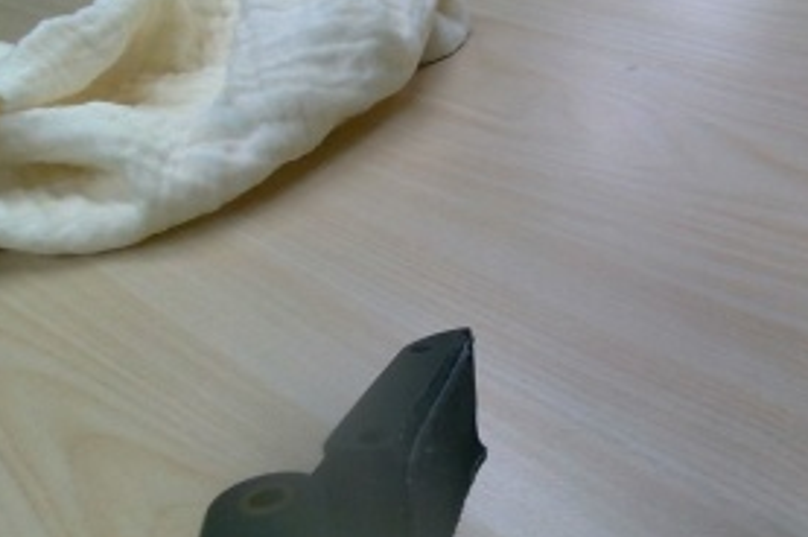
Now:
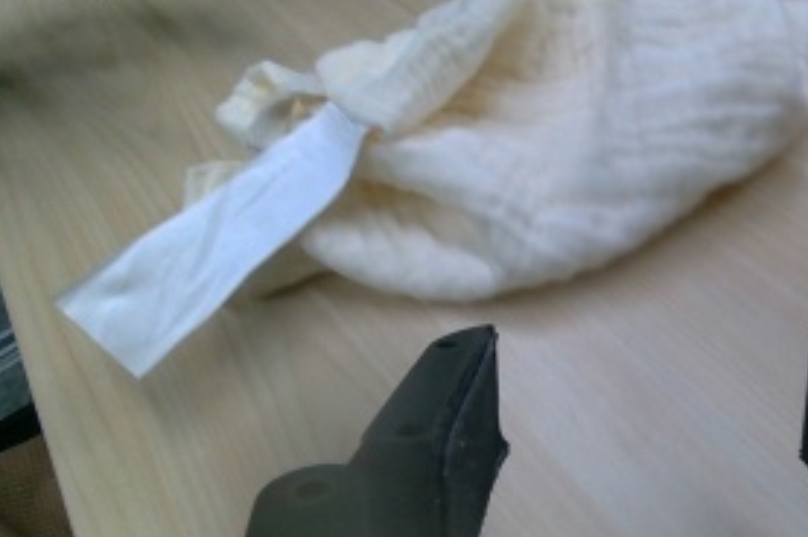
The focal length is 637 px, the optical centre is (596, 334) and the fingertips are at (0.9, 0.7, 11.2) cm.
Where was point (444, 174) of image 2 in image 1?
[75, 128]
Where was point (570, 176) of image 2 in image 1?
[204, 121]
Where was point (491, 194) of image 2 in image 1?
[120, 137]
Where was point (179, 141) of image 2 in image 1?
out of view
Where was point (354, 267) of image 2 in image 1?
out of view
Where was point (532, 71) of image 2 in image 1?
[190, 64]
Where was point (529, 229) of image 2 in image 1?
[165, 163]
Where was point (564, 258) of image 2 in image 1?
[202, 181]
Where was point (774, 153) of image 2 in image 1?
[395, 87]
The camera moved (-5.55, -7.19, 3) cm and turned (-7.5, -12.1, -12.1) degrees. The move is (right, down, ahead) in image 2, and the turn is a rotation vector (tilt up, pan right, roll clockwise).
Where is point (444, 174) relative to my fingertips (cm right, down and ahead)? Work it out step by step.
Match in image 1: (75, 128)
Lens distortion: small
Corrected for the turn = (75, 128) rotated by (7.5, 12.1, 12.1) degrees = (302, -21)
Disparity in y = -21 - 174 = -195 px
Pixels from centre = -21 - 334 = -355 px
Depth = (focal length * move down - pixels from centre * move ahead) / disparity = (637 * (-7.19) - (-355) * 3) / (-195) = (-4580.03 - (-1065)) / (-195) = -3515.03 / (-195) = 18.0 cm
Right of the camera = (x - centre x) * depth / focal length = (444 - 596) * 18.0 / 637 = -4.3 cm
Down from the camera = (y - centre y) * depth / focal length = (174 - 334) * 18.0 / 637 = -4.5 cm
Offset = (right, down, depth) - fingertips = (-4.3, -4.5, 18.0) - (0.9, 0.7, 11.2) = (-5.2, -5.2, 6.8) cm
If I closed now, would that point be between the fingertips? no
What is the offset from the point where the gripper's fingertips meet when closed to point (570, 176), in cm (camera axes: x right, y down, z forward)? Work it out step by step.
Match in image 1: (204, 121)
Lens distortion: small
Corrected for the turn = (204, 121) rotated by (7.5, 12.1, 12.1) degrees = (411, -14)
Disparity in y = -14 - 176 = -190 px
Pixels from centre = -14 - 334 = -348 px
Depth = (focal length * move down - pixels from centre * move ahead) / disparity = (637 * (-7.19) - (-348) * 3) / (-190) = (-4580.03 - (-1044)) / (-190) = -3536.03 / (-190) = 18.6 cm
Right of the camera = (x - centre x) * depth / focal length = (570 - 596) * 18.6 / 637 = -0.8 cm
Down from the camera = (y - centre y) * depth / focal length = (176 - 334) * 18.6 / 637 = -4.6 cm
Offset = (right, down, depth) - fingertips = (-0.8, -4.6, 18.6) - (0.9, 0.7, 11.2) = (-1.7, -5.3, 7.4) cm
If I closed now, would that point be between the fingertips? no
